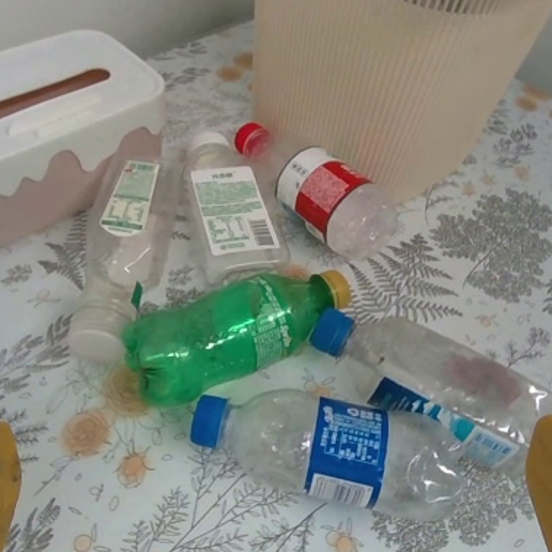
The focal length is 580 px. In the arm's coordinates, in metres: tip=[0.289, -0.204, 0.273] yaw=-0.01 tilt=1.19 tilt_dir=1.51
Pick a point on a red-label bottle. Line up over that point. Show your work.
Red-label bottle: at (326, 193)
Spot straight below the gripper: below the image
Gap right in the image ≈ 0.068 m
Gap up in the image ≈ 0.290 m
Image right, in the arm's axes = (cos(yaw), sin(yaw)) = (cos(-0.01), sin(-0.01)) = (1.000, -0.010)
Image up, in the arm's axes = (-sin(yaw), cos(yaw)) = (0.010, 1.000)
Move = gap right · image right + gap up · image up = 0.068 · (1.000, -0.010) + 0.290 · (0.010, 1.000) = (0.071, 0.289) m
Target = tip + move = (0.289, -0.204) + (0.071, 0.289) = (0.360, 0.085) m
Distance to move = √(0.071² + 0.289²) = 0.298 m
Already lined up (within 0.02 m)? 0.298 ≥ 0.02, so no
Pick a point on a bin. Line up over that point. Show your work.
Bin: at (414, 15)
Spot straight below the gripper: below the image
Gap right in the image ≈ 0.113 m
Gap up in the image ≈ 0.345 m
Image right, in the arm's axes = (cos(yaw), sin(yaw)) = (cos(-0.01), sin(-0.01)) = (1.000, -0.010)
Image up, in the arm's axes = (-sin(yaw), cos(yaw)) = (0.010, 1.000)
Move = gap right · image right + gap up · image up = 0.113 · (1.000, -0.010) + 0.345 · (0.010, 1.000) = (0.116, 0.344) m
Target = tip + move = (0.289, -0.204) + (0.116, 0.344) = (0.405, 0.140) m
Distance to move = √(0.116² + 0.344²) = 0.363 m
Already lined up (within 0.02 m)? 0.363 ≥ 0.02, so no
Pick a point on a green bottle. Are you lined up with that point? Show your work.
Green bottle: at (231, 329)
Spot straight below the gripper: below the image
Gap right in the image ≈ -0.001 m
Gap up in the image ≈ 0.164 m
Image right, in the arm's axes = (cos(yaw), sin(yaw)) = (cos(-0.01), sin(-0.01)) = (1.000, -0.010)
Image up, in the arm's axes = (-sin(yaw), cos(yaw)) = (0.010, 1.000)
Move = gap right · image right + gap up · image up = -0.001 · (1.000, -0.010) + 0.164 · (0.010, 1.000) = (0.001, 0.164) m
Target = tip + move = (0.289, -0.204) + (0.001, 0.164) = (0.290, -0.040) m
Distance to move = √(0.001² + 0.164²) = 0.164 m
Lined up (within 0.02 m)? 0.164 ≥ 0.02, so no
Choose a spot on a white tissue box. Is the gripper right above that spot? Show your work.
White tissue box: at (27, 124)
Spot straight below the gripper: below the image
Gap right in the image ≈ -0.159 m
Gap up in the image ≈ 0.308 m
Image right, in the arm's axes = (cos(yaw), sin(yaw)) = (cos(-0.01), sin(-0.01)) = (1.000, -0.010)
Image up, in the arm's axes = (-sin(yaw), cos(yaw)) = (0.010, 1.000)
Move = gap right · image right + gap up · image up = -0.159 · (1.000, -0.010) + 0.308 · (0.010, 1.000) = (-0.156, 0.310) m
Target = tip + move = (0.289, -0.204) + (-0.156, 0.310) = (0.133, 0.106) m
Distance to move = √((-0.156)² + 0.310²) = 0.347 m
Lined up (within 0.02 m)? 0.347 ≥ 0.02, so no
